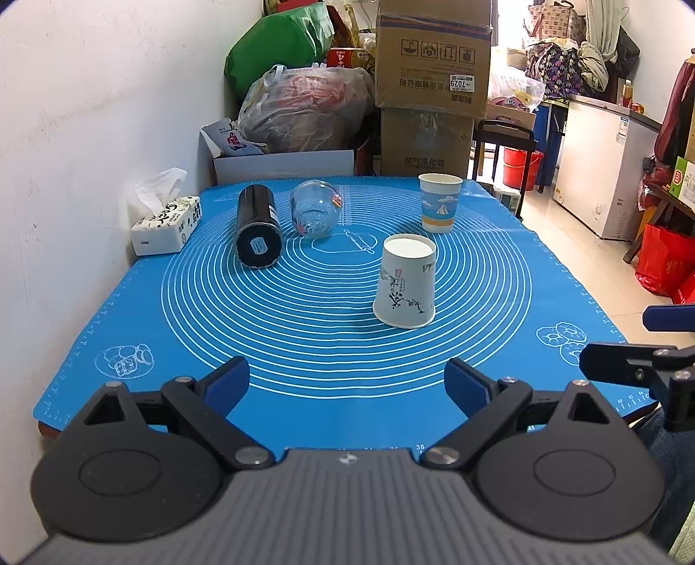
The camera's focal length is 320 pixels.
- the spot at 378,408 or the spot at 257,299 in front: spot at 378,408
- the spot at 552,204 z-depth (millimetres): 2005
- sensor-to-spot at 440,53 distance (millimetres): 561
